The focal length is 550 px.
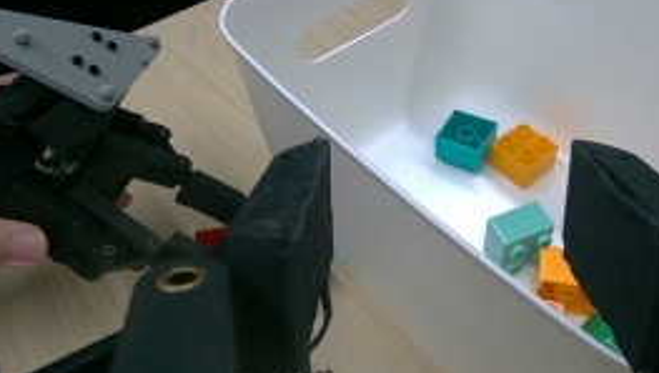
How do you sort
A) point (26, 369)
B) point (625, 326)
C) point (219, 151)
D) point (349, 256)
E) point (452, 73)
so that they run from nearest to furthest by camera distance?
point (625, 326), point (349, 256), point (26, 369), point (452, 73), point (219, 151)

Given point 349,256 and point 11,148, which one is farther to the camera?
point 349,256

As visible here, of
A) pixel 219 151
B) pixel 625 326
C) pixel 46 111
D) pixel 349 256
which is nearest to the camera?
pixel 625 326

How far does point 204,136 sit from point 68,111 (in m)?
0.18

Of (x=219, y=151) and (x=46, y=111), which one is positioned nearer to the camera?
(x=46, y=111)

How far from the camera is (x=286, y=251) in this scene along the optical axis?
71 millimetres

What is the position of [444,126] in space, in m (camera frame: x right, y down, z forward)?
(0.076, -0.039, 0.349)

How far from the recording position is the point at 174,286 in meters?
0.07

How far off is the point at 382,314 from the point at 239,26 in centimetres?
17.0

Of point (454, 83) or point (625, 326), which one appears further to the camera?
point (454, 83)

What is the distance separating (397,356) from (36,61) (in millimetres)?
216

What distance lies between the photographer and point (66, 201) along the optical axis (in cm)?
26.4

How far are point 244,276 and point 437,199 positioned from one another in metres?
0.28

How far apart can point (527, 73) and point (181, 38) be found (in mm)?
322

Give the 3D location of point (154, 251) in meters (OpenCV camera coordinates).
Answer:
(-0.082, 0.030, 0.276)

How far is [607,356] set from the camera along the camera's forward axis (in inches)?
4.94

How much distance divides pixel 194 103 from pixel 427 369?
0.28 meters

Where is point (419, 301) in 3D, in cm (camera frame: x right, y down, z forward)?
(3.8, 4.8, 23.0)

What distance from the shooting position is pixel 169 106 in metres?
0.45

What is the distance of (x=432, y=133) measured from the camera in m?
0.38

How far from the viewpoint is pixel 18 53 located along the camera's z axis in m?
0.23

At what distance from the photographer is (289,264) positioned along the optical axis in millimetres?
72

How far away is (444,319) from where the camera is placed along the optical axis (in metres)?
0.22
